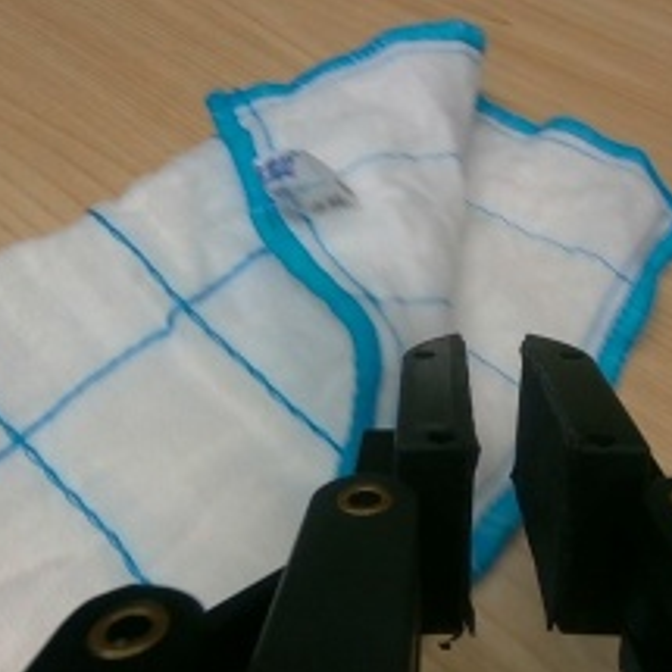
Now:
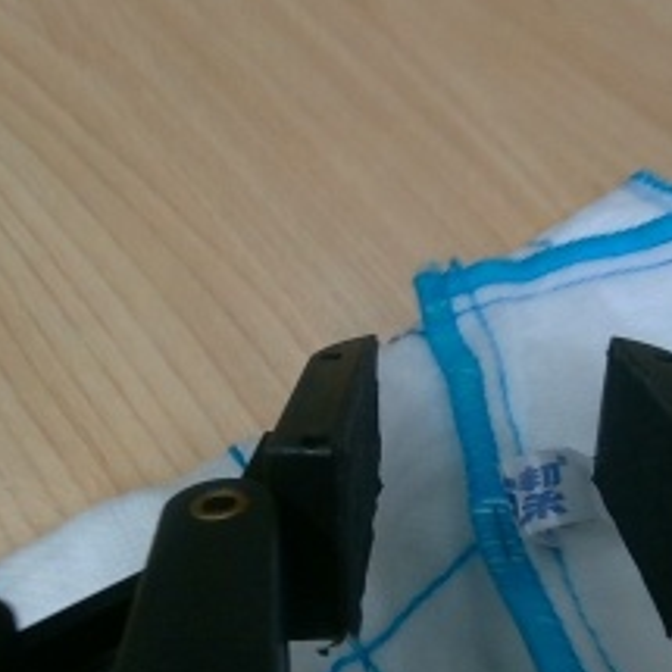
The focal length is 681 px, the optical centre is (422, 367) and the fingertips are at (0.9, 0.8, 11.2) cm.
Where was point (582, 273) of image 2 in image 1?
[327, 78]
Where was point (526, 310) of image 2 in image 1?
[290, 107]
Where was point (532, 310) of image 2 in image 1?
[294, 106]
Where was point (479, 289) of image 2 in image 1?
[255, 100]
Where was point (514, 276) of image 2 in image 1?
[280, 91]
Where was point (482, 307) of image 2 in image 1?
[258, 111]
